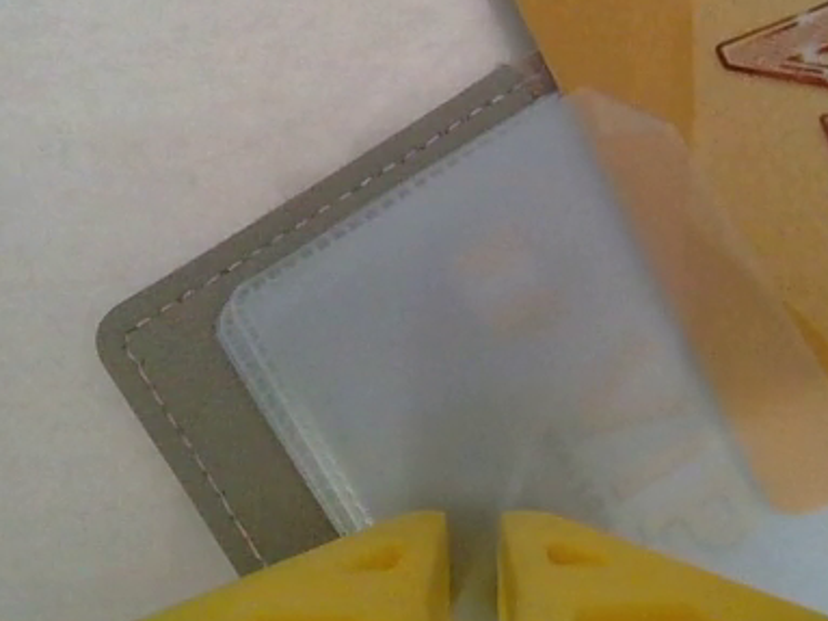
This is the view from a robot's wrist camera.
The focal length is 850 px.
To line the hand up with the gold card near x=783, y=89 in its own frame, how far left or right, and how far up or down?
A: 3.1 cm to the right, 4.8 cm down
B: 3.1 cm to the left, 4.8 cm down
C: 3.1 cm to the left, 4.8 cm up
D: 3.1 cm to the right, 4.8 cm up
D
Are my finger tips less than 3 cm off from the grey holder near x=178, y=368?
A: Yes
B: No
B
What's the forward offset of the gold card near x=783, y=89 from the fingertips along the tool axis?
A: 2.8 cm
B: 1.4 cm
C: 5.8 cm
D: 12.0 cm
B
